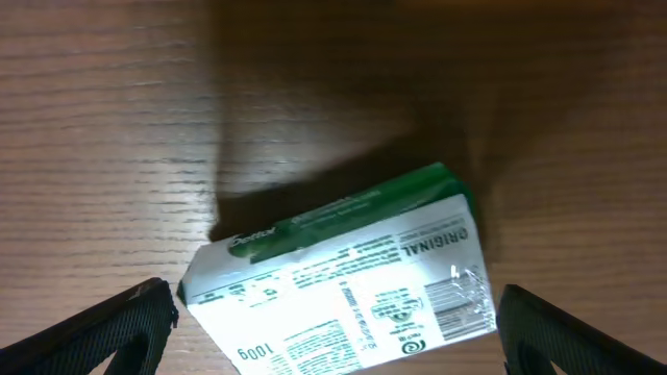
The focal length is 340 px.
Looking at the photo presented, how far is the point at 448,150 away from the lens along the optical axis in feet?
0.36

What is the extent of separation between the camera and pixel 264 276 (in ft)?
0.30

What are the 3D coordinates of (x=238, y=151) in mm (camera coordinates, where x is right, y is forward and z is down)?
(-30, 109, -11)

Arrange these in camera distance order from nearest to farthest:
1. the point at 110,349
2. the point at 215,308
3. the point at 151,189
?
the point at 110,349 → the point at 215,308 → the point at 151,189

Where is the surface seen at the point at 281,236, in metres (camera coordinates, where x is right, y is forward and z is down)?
(-0.014, 0.097, 0.015)

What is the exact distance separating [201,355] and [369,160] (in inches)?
4.52

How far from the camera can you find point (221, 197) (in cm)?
11.6

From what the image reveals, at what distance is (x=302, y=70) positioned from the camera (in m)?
0.10

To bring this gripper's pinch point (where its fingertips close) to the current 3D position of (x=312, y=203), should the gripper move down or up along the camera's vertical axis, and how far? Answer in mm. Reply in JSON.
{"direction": "up", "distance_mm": 29}

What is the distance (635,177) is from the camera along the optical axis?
0.12m

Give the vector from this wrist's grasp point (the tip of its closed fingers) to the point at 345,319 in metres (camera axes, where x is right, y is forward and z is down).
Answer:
(0.005, 0.004, 0.004)

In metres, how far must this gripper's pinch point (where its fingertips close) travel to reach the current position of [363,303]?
0.01

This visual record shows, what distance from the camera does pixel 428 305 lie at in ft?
0.32

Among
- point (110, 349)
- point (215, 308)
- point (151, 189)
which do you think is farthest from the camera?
point (151, 189)

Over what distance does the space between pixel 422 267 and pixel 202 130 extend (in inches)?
3.06

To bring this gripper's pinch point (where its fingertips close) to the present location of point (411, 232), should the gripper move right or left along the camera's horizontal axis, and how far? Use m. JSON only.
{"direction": "right", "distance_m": 0.021}

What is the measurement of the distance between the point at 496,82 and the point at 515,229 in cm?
5.5

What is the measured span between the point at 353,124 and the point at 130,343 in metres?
0.08

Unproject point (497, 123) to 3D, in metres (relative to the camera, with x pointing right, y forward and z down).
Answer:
(0.053, 0.106, -0.020)

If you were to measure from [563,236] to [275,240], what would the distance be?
10.6 centimetres

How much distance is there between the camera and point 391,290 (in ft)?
0.31

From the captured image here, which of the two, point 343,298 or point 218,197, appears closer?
point 343,298

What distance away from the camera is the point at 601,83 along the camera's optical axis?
4.00 inches

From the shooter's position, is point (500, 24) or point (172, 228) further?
point (172, 228)

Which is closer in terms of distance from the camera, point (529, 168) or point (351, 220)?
point (351, 220)

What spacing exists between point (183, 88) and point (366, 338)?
0.09 meters

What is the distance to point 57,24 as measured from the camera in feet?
0.31
